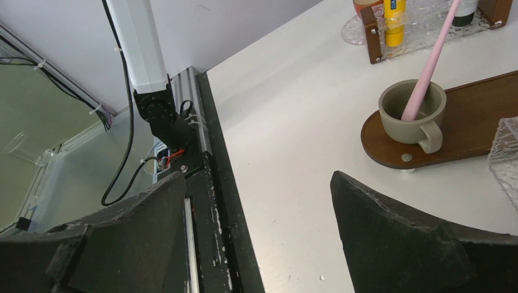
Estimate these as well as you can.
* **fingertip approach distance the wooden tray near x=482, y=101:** 156 mm
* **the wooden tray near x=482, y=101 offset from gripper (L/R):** 266 mm to the right
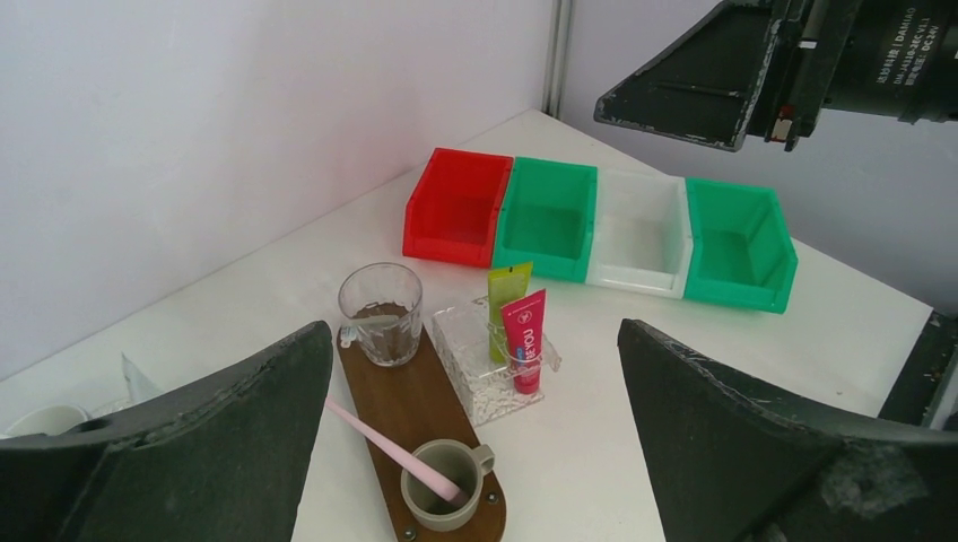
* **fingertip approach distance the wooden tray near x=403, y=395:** 143 mm
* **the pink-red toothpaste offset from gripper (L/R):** 41 mm to the right
